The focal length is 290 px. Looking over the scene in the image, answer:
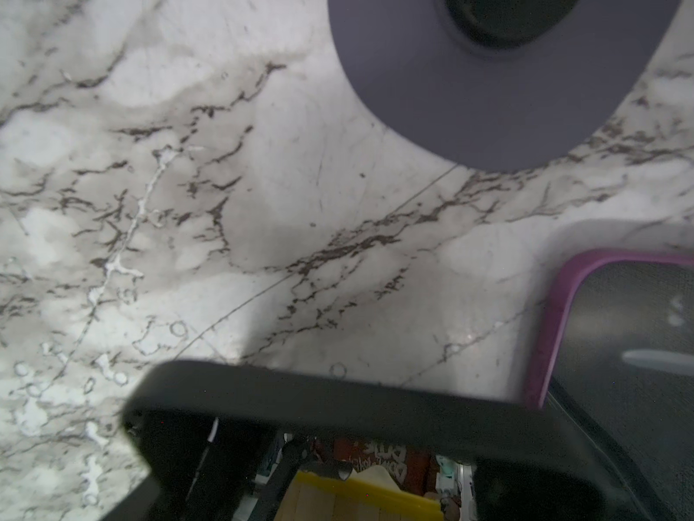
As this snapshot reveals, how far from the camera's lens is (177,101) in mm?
78

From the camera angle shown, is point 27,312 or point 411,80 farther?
point 27,312

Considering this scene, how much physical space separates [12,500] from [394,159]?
0.184 m

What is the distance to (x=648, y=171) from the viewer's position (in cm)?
7.9

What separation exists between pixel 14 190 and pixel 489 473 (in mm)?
150

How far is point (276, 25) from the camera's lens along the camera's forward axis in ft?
0.240

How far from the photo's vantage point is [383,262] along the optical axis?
8.7 cm

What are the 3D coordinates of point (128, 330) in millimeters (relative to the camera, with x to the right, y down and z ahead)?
(-71, 21, 95)

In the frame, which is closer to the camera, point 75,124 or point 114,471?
point 75,124

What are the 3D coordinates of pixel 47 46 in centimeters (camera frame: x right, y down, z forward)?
(-7.9, -5.3, 7.6)

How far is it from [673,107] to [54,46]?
6.45 inches

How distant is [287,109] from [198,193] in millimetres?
34

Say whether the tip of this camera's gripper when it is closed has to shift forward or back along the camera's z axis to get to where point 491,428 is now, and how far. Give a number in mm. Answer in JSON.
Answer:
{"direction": "back", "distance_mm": 45}

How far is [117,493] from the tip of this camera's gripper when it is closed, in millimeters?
95

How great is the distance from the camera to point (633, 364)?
0.085 m

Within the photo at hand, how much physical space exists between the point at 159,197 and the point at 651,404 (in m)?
0.157

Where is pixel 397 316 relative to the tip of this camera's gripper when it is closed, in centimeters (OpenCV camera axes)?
(1.5, -3.2, -0.5)

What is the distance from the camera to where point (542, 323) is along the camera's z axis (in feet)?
0.295

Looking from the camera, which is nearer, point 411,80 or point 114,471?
point 411,80

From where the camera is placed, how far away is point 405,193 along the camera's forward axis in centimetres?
8.2

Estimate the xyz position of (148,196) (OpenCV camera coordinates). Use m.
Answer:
(-0.058, -0.017, 0.085)

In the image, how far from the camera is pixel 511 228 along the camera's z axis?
0.084 m

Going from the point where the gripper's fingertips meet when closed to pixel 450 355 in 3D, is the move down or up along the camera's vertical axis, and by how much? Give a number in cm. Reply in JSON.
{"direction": "up", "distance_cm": 2.0}

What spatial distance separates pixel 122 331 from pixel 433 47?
0.396ft

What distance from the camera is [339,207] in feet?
0.275
